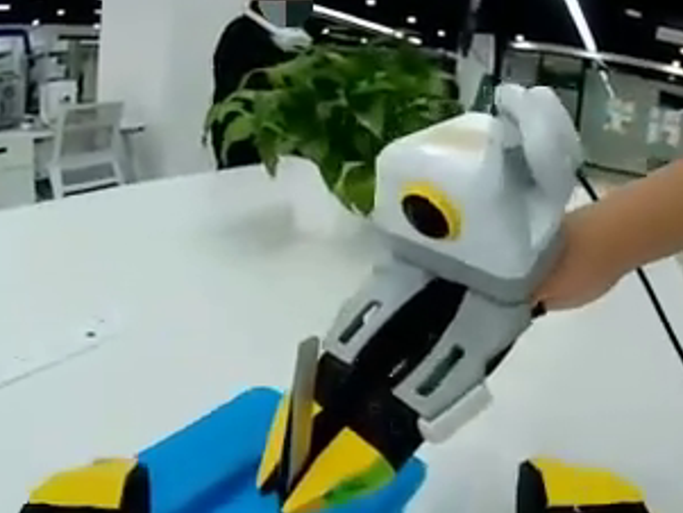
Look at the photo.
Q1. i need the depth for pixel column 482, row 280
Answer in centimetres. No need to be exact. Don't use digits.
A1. Nineteen centimetres.

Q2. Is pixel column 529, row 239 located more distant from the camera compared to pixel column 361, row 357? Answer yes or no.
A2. No.

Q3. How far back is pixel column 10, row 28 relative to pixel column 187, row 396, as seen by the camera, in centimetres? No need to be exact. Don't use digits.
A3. Three hundred eighty-four centimetres.

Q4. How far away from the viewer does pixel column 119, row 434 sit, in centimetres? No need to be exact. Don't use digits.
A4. Thirty centimetres.

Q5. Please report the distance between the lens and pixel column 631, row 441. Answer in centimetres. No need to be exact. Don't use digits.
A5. Thirty-two centimetres.

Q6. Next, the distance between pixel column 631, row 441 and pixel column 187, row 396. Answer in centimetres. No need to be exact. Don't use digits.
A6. Thirty-six centimetres.

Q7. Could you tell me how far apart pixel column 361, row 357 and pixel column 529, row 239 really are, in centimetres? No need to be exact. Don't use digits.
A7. Nine centimetres.

